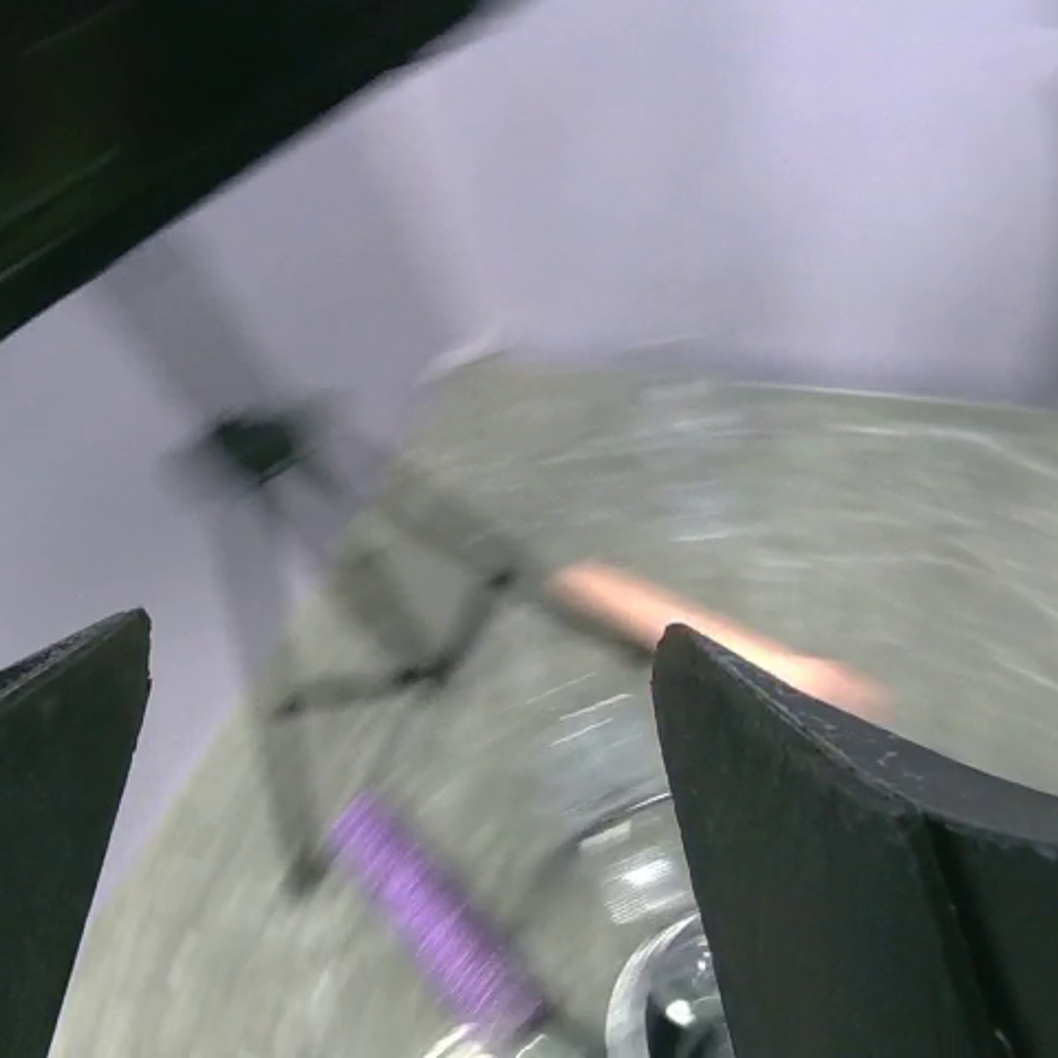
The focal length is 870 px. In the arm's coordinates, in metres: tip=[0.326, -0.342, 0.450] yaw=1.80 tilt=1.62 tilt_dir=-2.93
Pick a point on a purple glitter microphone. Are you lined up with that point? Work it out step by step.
Purple glitter microphone: at (472, 970)
Going straight down, the gripper lands: below the image
Gap right in the image: about -0.114 m
Gap up in the image: about 0.060 m
Image right, in the arm's axes = (cos(yaw), sin(yaw)) = (cos(1.80), sin(1.80)) = (-0.227, 0.974)
Image up, in the arm's axes = (-sin(yaw), cos(yaw)) = (-0.974, -0.227)
Move = gap right * image right + gap up * image up = -0.114 * (-0.227, 0.974) + 0.060 * (-0.974, -0.227) = (-0.033, -0.125) m
New position = tip + move = (0.326, -0.342) + (-0.033, -0.125) = (0.293, -0.467) m
Length of the move = sqrt((-0.033)^2 + (-0.125)^2) = 0.129 m
Lined up (within 0.02 m)? 0.129 >= 0.02, so no
